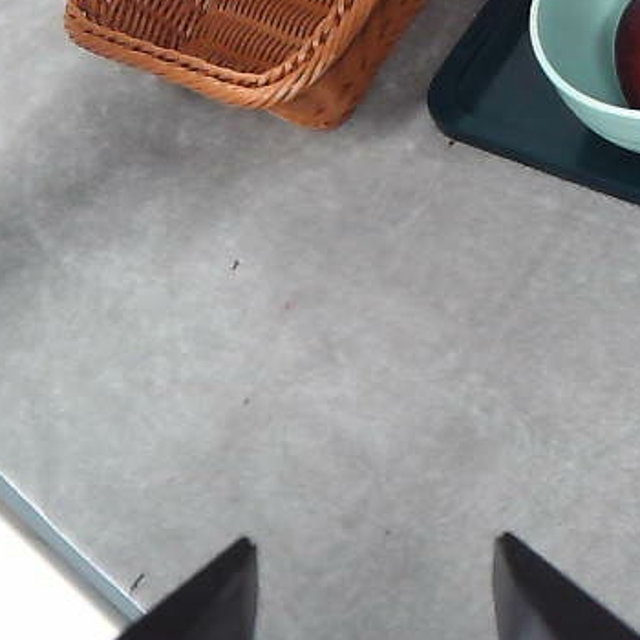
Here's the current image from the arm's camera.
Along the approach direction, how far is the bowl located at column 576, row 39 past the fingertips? 265 millimeters
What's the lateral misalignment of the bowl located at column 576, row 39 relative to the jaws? Right: 85 millimeters
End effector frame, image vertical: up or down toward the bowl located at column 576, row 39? Up
